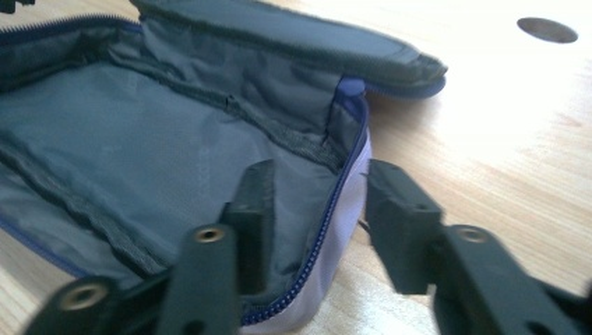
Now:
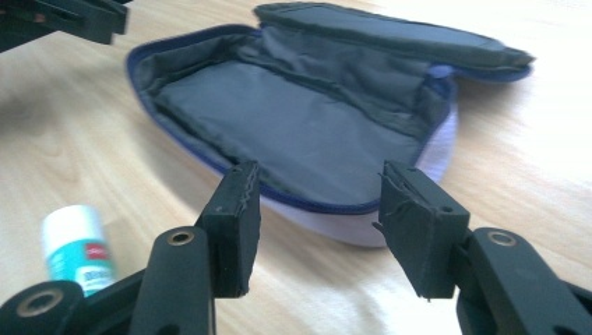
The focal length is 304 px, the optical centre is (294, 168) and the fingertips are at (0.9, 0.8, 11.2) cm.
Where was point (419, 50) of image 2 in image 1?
[328, 60]
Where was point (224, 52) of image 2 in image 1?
[89, 51]
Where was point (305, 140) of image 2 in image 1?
[192, 176]
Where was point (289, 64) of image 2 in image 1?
[177, 70]
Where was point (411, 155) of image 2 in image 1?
[325, 191]
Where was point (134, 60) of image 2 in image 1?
out of view
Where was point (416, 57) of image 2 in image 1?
[325, 68]
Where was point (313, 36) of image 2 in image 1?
[205, 36]
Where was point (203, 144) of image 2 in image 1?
[33, 198]
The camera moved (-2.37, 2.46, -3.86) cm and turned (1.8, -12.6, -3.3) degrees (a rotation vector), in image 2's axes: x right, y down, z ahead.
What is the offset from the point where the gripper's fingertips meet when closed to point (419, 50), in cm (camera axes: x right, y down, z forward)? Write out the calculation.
Match in image 1: (328, 60)
Lens distortion: small
Corrected for the turn = (328, 60) rotated by (-1.8, 12.6, 3.3) degrees = (404, 69)
Parallax in y = 69 - 50 = 19 px
Pixels from centre = 69 - 168 = -99 px
Depth = (focal length × move down - pixels from centre × move ahead) / parallax = (304 × 2.46 - (-99) × (-3.86)) / 19 = (747.84 - 382.14) / 19 = 365.7 / 19 = 19.2 cm
Right of the camera = (x - centre x) × depth / focal length = (419 - 294) × 19.2 / 304 = 7.9 cm
Down from the camera = (y - centre y) × depth / focal length = (50 - 168) × 19.2 / 304 = -7.5 cm
From the fingertips = (right, down, depth) - fingertips = (7.9, -7.5, 19.2) - (0.9, 0.8, 11.2) = (7.0, -8.3, 8.0) cm
Would closing now pinch that exact spot? no
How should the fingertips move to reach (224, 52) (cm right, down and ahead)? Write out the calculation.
Match in image 1: (89, 51)
Lens distortion: small
Corrected for the turn = (89, 51) rotated by (-1.8, 12.6, 3.3) degrees = (182, 65)
Parallax in x = 182 - 224 = -42 px
Pixels from centre = 182 - 294 = -112 px
Depth = (focal length × move right - pixels from centre × move ahead) / parallax = (304 × (-2.37) - (-112) × (-3.86)) / (-42) = (-720.48 - 432.32) / (-42) = -1152.8 / (-42) = 27.4 cm
Right of the camera = (x - centre x) × depth / focal length = (224 - 294) × 27.4 / 304 = -6.3 cm
Down from the camera = (y - centre y) × depth / focal length = (52 - 168) × 27.4 / 304 = -10.5 cm
From the fingertips = (right, down, depth) - fingertips = (-6.3, -10.5, 27.4) - (0.9, 0.8, 11.2) = (-7.2, -11.3, 16.2) cm
Would closing now pinch that exact spot? no
